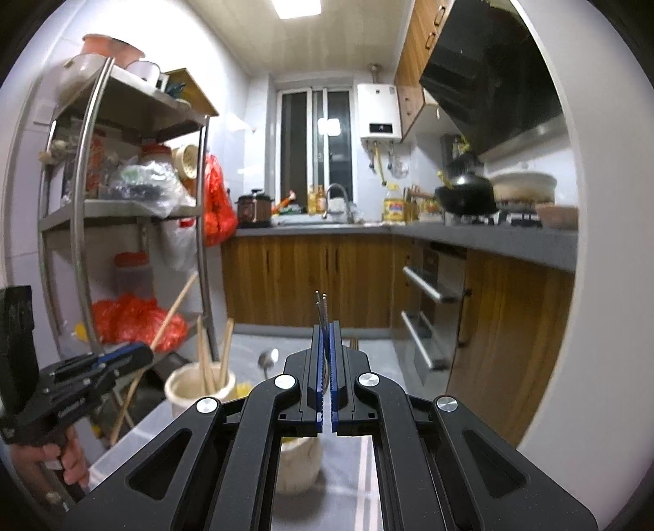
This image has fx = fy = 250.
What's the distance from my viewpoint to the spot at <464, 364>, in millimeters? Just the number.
500
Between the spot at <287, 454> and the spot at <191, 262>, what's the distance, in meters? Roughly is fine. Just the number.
1.20
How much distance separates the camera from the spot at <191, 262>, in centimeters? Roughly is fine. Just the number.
117
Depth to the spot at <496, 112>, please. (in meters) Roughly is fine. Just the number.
0.77
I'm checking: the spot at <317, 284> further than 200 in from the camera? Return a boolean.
False
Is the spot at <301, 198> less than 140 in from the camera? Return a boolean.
True
